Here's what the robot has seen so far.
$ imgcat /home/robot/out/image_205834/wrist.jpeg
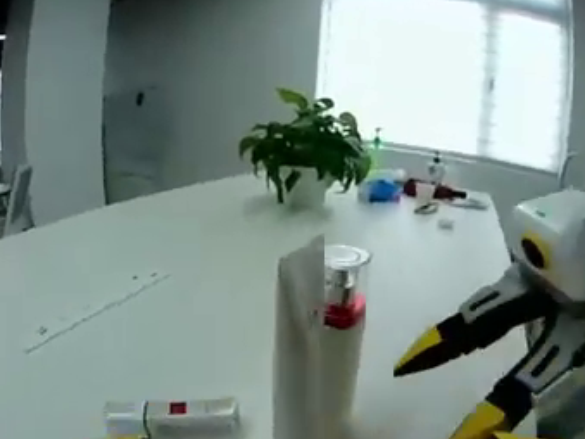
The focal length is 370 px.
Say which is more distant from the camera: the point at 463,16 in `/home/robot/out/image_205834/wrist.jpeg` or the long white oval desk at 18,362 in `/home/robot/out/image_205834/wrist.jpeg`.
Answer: the point at 463,16 in `/home/robot/out/image_205834/wrist.jpeg`
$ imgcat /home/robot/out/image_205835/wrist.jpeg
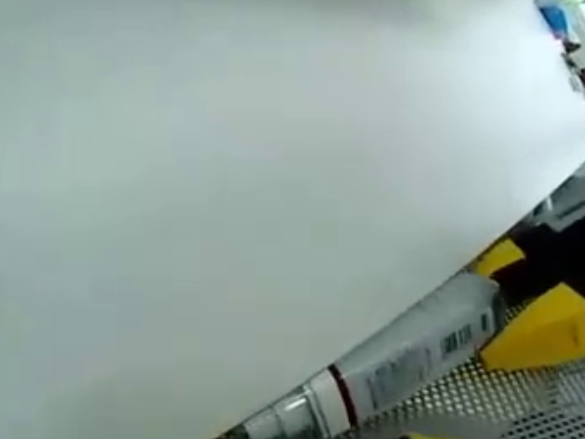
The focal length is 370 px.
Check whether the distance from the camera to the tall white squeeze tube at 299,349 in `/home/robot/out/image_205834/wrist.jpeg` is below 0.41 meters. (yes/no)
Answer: yes
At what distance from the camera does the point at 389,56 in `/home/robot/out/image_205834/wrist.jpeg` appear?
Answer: 2.38 meters
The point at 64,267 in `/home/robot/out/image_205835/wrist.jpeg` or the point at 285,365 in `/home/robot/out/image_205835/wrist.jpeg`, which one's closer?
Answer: the point at 64,267 in `/home/robot/out/image_205835/wrist.jpeg`
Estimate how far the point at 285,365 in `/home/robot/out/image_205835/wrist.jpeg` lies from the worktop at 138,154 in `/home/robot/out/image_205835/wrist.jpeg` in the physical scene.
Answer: 0.07 meters
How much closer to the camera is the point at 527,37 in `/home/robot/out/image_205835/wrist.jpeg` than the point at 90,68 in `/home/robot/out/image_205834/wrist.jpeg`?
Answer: 2.17 meters
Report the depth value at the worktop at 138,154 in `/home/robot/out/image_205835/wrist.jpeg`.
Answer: 0.09 meters
